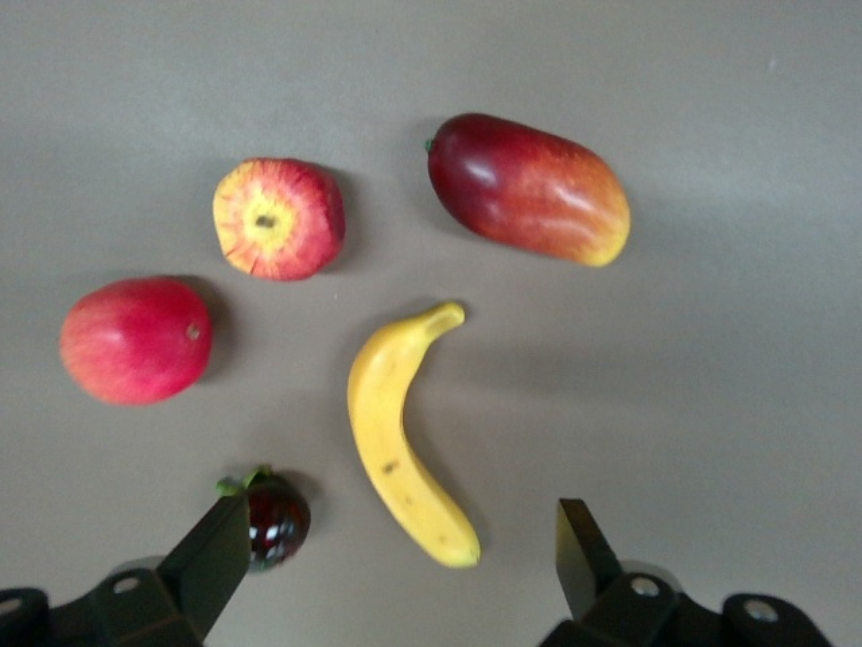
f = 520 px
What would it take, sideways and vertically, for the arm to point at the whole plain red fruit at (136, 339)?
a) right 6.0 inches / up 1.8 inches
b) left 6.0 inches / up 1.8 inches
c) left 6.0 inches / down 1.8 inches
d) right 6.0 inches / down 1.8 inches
b

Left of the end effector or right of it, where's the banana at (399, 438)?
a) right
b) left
b

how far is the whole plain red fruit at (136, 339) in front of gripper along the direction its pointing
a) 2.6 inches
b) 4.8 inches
b

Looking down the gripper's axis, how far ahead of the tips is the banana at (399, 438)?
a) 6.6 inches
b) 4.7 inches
a

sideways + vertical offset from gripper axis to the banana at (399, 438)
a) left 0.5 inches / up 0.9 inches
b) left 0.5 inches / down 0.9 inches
b

